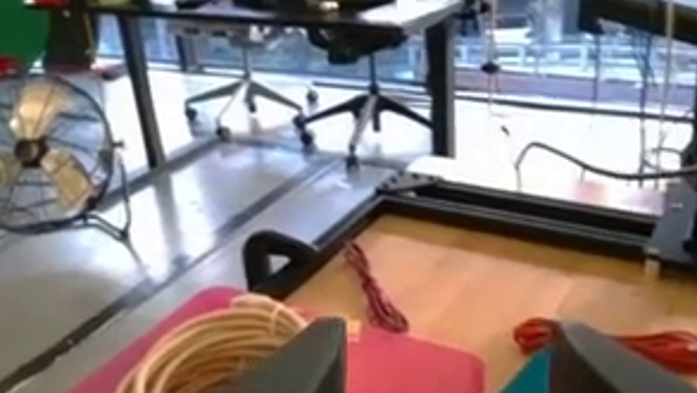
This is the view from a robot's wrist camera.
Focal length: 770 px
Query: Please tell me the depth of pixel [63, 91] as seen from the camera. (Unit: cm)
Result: Roughly 292 cm from the viewpoint.
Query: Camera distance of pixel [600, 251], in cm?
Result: Around 78 cm.
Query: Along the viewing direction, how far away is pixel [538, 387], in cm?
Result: Depth: 52 cm.
